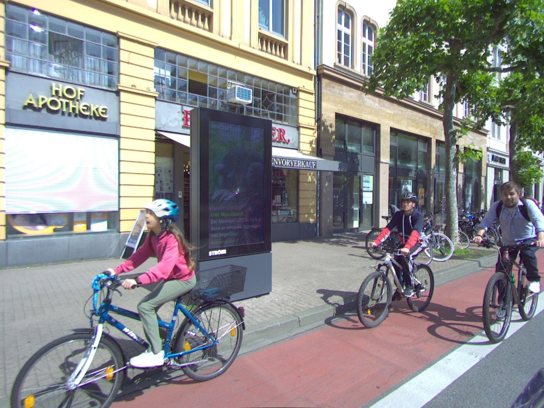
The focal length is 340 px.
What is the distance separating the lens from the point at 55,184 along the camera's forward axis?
24.1 feet

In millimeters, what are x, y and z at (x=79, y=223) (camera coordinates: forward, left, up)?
(7867, 4406, -438)

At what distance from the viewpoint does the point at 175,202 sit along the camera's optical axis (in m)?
2.65

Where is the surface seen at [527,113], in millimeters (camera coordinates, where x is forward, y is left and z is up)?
(13479, -10488, 3561)

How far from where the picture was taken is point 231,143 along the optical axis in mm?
4701

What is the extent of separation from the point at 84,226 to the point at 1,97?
10.2 feet

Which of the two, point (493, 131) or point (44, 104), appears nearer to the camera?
point (44, 104)

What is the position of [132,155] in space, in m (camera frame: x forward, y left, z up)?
(8.23, 3.34, 1.12)

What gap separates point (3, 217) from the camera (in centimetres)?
673

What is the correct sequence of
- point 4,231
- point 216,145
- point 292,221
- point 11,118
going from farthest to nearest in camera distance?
point 292,221 > point 4,231 > point 11,118 > point 216,145

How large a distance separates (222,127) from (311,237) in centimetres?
785

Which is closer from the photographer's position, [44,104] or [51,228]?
[44,104]

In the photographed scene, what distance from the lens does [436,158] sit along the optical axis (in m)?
17.9

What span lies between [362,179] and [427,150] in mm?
5977

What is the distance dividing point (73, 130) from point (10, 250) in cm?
263

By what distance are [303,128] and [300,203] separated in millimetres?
2516

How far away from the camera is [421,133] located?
55.1ft

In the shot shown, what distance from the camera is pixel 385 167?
48.7 feet

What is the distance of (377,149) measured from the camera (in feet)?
48.3

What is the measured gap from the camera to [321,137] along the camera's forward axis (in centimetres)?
1220

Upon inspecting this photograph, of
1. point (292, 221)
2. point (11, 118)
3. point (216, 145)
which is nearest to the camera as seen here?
point (216, 145)

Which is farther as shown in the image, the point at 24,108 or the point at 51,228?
the point at 51,228

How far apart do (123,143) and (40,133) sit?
5.26 ft
